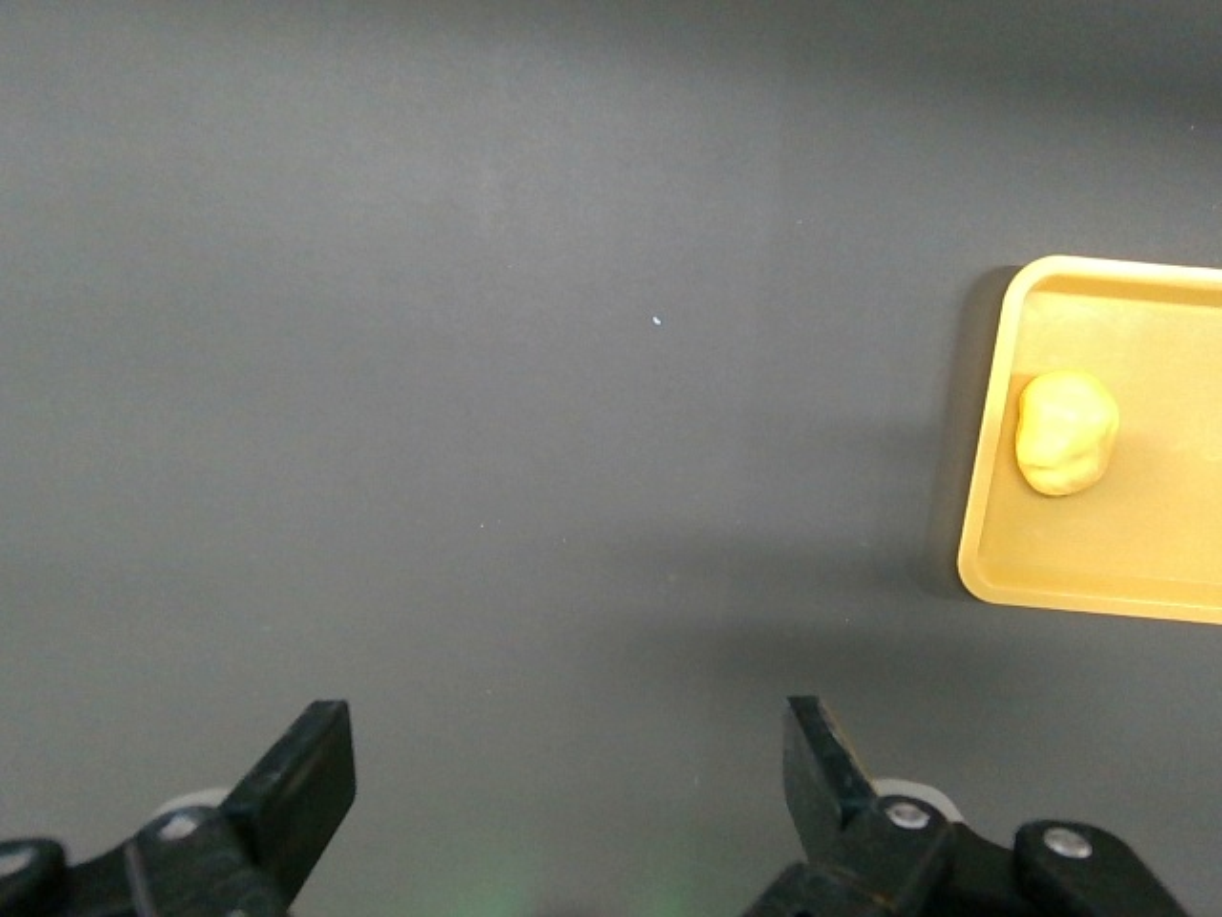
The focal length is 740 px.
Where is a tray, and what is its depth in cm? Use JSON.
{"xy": [1131, 545], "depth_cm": 58.9}
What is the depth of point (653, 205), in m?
0.56
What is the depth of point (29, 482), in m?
0.61
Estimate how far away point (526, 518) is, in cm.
60.4
